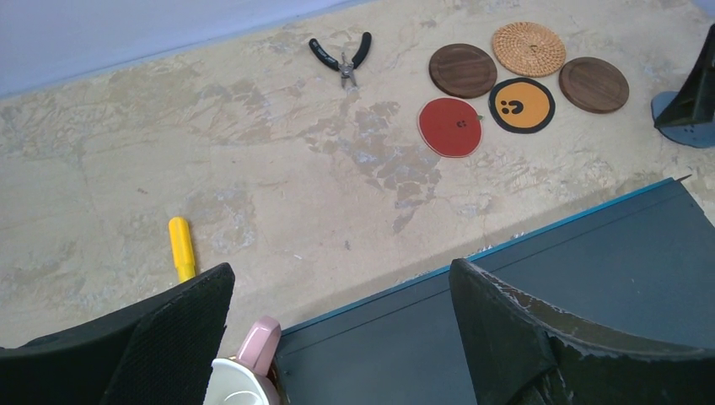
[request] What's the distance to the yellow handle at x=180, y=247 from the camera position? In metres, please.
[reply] about 0.366 m
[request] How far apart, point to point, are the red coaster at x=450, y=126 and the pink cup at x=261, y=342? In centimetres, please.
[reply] about 32.6 cm
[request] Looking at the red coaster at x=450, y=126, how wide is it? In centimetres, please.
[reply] about 7.7 cm
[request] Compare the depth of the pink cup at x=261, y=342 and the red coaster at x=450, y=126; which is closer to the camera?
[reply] the pink cup
